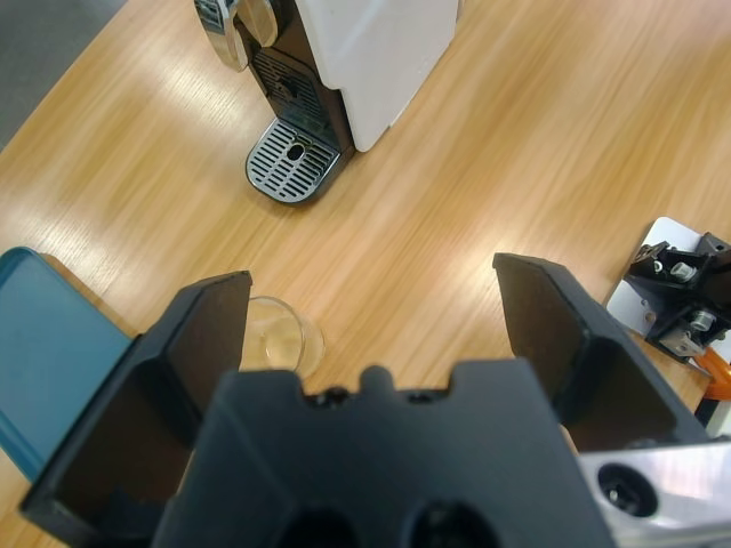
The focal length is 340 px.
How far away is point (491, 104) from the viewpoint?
0.358m

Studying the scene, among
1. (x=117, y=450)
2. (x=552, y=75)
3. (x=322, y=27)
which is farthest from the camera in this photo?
(x=552, y=75)

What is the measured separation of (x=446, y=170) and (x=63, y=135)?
46.4 cm

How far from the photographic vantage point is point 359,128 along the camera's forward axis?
316 mm

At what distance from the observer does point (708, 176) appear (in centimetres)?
32.1

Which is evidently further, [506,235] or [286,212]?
[286,212]

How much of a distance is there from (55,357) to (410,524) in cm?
46.7

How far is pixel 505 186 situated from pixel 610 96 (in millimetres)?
149

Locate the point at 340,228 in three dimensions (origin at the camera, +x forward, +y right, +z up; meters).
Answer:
(0.350, -0.033, 0.069)

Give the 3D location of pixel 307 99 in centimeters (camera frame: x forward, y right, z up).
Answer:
(28.4, -5.5, 16.5)

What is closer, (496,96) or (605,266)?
(605,266)

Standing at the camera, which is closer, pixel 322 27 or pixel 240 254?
pixel 322 27

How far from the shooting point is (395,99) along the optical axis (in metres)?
0.338

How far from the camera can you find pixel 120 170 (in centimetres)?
38.8

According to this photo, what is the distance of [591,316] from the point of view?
79 millimetres

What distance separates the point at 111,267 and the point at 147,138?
0.156 m

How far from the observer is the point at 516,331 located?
11.0cm

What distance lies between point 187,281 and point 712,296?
46.6 centimetres

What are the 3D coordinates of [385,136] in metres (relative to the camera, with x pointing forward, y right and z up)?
(0.363, 0.013, 0.171)

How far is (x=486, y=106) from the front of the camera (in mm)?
358

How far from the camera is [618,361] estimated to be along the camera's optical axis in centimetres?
7.3

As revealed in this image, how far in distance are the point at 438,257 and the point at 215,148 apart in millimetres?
277

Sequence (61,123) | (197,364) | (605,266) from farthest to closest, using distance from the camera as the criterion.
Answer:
(61,123), (605,266), (197,364)
